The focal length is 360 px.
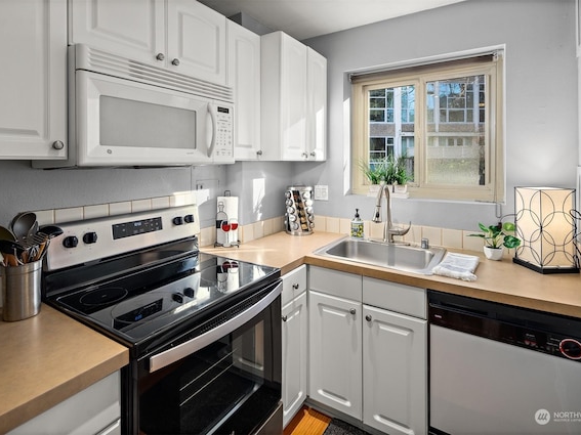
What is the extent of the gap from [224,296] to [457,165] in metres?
1.77

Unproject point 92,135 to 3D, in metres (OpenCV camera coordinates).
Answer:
(-0.66, -0.27, 1.17)

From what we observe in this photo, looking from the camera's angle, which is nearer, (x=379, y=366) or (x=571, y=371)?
(x=571, y=371)

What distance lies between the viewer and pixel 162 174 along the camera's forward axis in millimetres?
1861

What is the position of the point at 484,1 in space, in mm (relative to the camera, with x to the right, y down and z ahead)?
(1082, -1210, 2026)

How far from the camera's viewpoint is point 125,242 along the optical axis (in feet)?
5.24

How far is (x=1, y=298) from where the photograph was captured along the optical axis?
124 cm

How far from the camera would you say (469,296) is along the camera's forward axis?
1.52 m

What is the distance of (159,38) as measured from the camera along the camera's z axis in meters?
1.43

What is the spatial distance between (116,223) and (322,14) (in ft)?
5.78

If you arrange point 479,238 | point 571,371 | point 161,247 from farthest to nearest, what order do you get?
1. point 479,238
2. point 161,247
3. point 571,371

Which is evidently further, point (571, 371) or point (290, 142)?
point (290, 142)

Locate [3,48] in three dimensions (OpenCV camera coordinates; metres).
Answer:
(-0.82, -0.48, 1.00)

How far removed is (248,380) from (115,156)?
1023mm

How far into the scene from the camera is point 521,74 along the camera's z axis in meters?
1.94

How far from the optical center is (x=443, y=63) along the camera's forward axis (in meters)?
2.29

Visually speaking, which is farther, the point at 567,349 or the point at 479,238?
the point at 479,238

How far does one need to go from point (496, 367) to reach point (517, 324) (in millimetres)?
205

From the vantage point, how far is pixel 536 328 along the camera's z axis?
4.59 feet

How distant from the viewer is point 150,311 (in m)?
1.22

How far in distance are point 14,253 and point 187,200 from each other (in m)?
0.94

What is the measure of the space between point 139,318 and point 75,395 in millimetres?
304

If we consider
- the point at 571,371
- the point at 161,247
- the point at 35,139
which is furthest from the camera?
the point at 161,247
